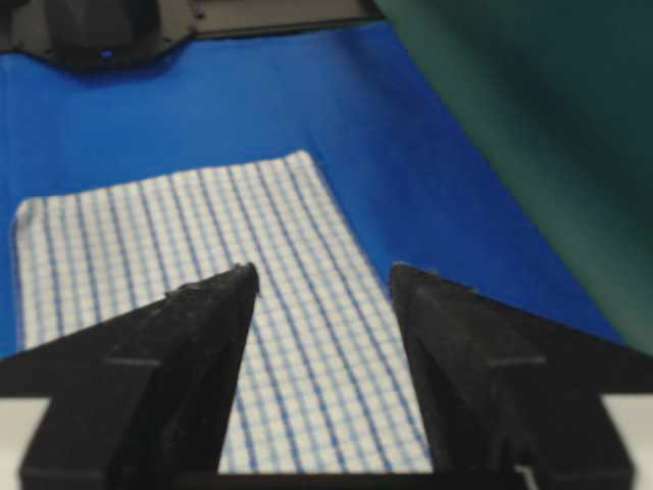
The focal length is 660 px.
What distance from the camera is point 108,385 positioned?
0.263 feet

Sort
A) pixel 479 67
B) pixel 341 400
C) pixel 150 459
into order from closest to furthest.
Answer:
1. pixel 150 459
2. pixel 341 400
3. pixel 479 67

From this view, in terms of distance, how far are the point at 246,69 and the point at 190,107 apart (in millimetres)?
93

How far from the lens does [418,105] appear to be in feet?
2.315

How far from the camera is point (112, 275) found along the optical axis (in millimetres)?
504

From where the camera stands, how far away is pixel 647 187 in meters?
0.486

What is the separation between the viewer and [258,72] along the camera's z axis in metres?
0.720

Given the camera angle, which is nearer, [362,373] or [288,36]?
[362,373]

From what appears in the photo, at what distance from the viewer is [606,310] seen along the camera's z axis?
52.4 cm

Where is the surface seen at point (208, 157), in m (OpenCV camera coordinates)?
(-0.105, -0.089, 0.613)

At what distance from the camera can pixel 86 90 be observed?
66.7 centimetres

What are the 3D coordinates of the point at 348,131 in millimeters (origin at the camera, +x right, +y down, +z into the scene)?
(26, -123, 663)

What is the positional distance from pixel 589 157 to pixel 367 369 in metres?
0.250

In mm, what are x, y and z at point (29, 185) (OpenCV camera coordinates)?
(-250, -59, 565)

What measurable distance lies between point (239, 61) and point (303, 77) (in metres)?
0.074

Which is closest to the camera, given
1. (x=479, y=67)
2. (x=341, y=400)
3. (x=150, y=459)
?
(x=150, y=459)

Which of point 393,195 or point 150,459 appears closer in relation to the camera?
point 150,459

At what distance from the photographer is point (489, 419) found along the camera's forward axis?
3.66 inches

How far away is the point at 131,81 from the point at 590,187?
0.458 meters

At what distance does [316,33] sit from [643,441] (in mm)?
765

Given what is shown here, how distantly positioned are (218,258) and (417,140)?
0.831 ft

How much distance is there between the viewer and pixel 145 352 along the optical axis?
0.295 feet
